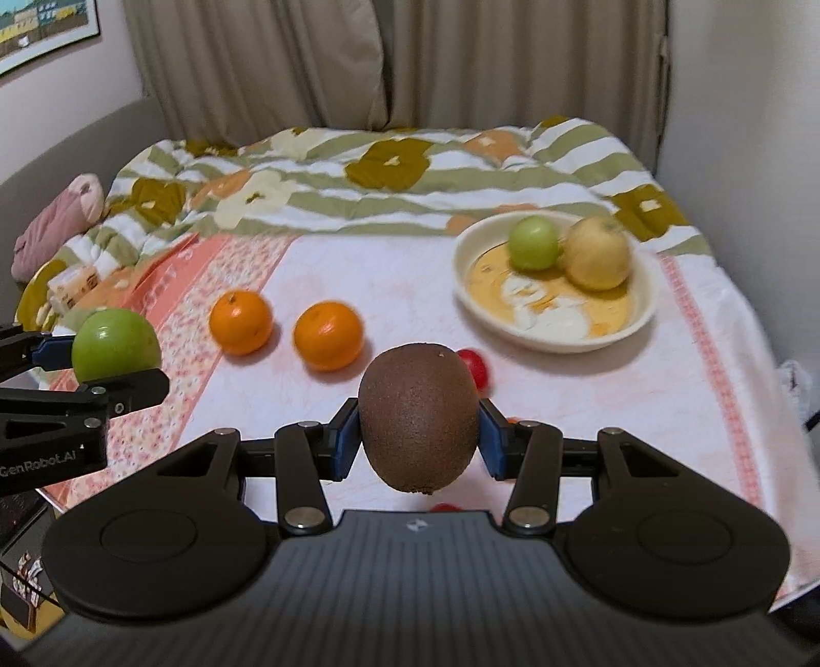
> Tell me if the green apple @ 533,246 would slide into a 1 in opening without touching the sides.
no
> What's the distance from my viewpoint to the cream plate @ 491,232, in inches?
about 15.4 in
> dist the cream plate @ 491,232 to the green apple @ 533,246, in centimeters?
about 6.2 cm
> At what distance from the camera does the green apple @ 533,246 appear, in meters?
about 0.342 m
